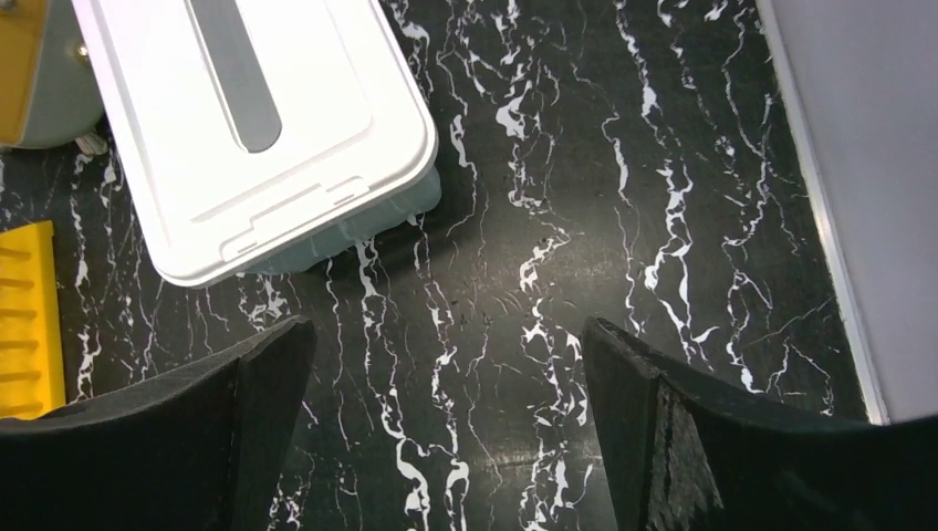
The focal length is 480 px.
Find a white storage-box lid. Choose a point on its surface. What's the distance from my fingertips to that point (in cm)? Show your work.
Where the fingertips would meet: pixel (444, 327), depth ≈ 14.9 cm
White storage-box lid: pixel (271, 124), depth ≈ 31.9 cm
Forward = object depth - fingertip depth = 31.9 - 14.9 = 17.0 cm
Right of the fingertips ≈ -12.5 cm
Down from the fingertips ≈ -11.5 cm
Total distance = √(forward² + right² + down²) = √(17.0² + (-12.5)² + (-11.5)²) = 24.0 cm
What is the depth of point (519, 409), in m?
0.42
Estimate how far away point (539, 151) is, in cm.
44.6
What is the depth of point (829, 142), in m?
0.40
